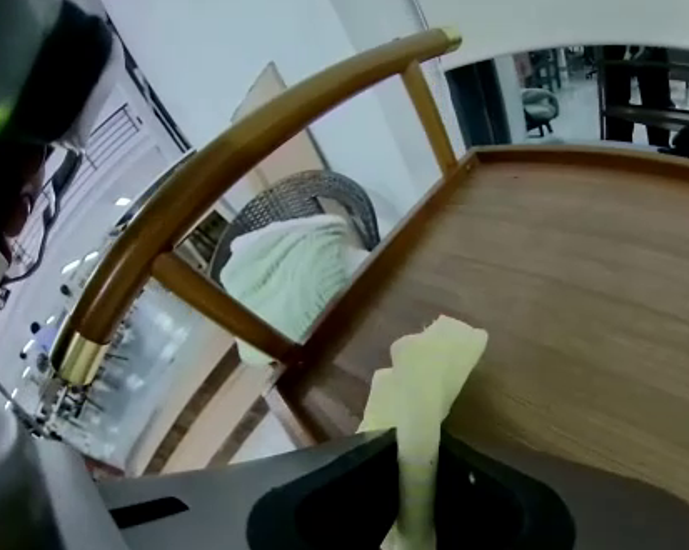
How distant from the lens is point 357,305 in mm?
184

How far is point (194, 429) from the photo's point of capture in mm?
1238

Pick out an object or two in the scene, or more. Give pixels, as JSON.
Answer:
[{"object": "yellow cloth", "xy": [422, 369]}, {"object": "shelf", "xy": [671, 334]}]

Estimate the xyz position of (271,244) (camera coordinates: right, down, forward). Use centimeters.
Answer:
(-19.8, -8.4, 70.6)

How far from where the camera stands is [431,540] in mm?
72

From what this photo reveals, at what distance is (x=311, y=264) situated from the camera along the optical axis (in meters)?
0.564

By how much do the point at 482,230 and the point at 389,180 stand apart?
0.545 metres

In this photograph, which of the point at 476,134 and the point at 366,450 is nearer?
the point at 366,450

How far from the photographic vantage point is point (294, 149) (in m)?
0.908

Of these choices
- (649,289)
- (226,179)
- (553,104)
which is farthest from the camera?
(553,104)

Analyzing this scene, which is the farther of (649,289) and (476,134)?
(476,134)

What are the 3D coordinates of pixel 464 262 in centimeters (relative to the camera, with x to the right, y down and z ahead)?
(7.7, -1.0, 15.2)

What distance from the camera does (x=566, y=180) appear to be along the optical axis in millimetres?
143

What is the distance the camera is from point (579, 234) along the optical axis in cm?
11.1

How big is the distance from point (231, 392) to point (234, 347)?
0.752 ft

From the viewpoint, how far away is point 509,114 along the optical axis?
711 millimetres

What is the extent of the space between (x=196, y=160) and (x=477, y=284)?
172 millimetres

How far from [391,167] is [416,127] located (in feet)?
0.371
